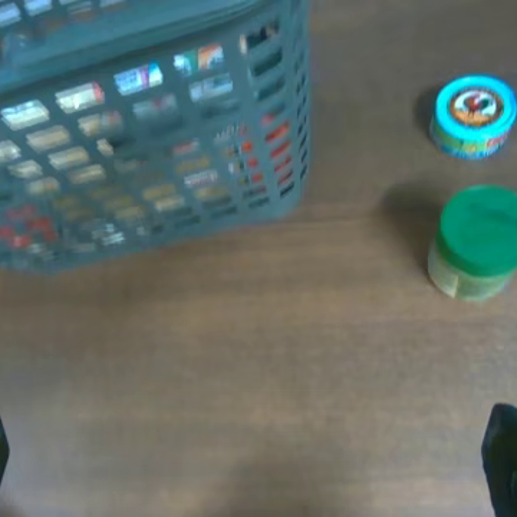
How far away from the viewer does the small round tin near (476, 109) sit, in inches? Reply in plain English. The small round tin near (476, 109) lies at roughly 17.2in from the camera.
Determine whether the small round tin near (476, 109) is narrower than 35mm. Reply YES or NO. NO
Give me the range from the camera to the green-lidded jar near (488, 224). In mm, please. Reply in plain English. From where the picture was taken, the green-lidded jar near (488, 224) is about 339mm away.
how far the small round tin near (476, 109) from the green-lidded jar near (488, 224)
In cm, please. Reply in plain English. The segment joining the small round tin near (476, 109) and the green-lidded jar near (488, 224) has a length of 15.7cm.
